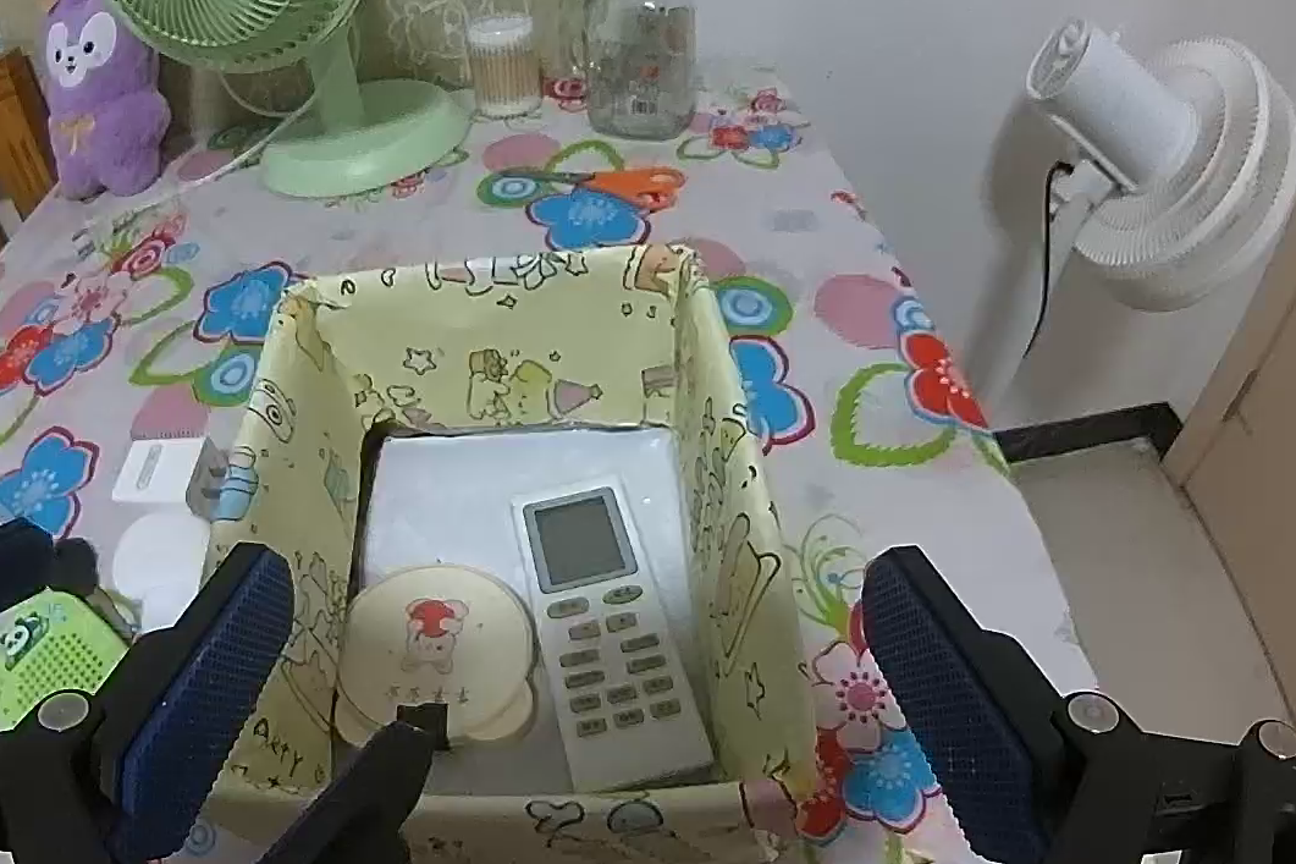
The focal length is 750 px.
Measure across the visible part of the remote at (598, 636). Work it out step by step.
Physical size ~ 4.3 cm
Endpoints: (539, 652), (666, 619)
Size in the image = sqrt((666 - 539)**2 + (652 - 619)**2) = 131 px
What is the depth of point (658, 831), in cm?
13.4
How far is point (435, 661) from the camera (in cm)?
24.0
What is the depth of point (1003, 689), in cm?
7.3
